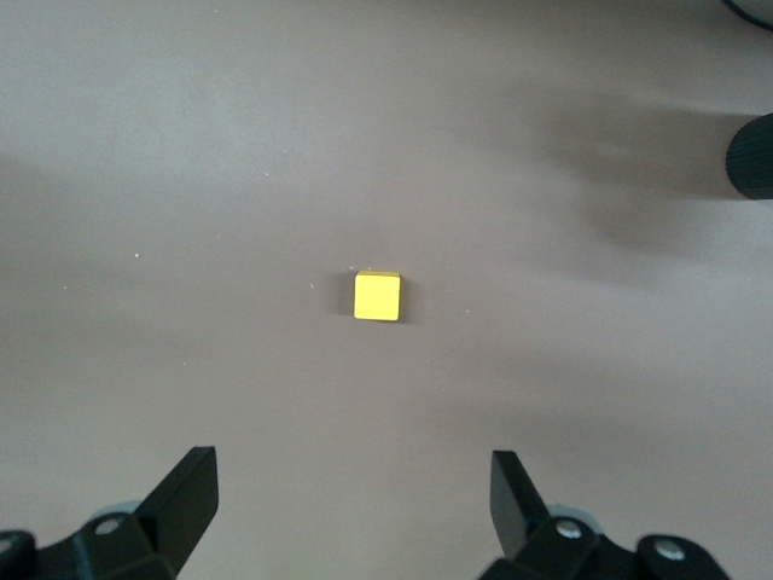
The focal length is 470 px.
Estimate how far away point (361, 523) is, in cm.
62.1
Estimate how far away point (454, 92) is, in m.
0.541
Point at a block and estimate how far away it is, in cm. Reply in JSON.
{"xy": [377, 289], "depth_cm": 52.7}
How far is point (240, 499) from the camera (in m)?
0.621
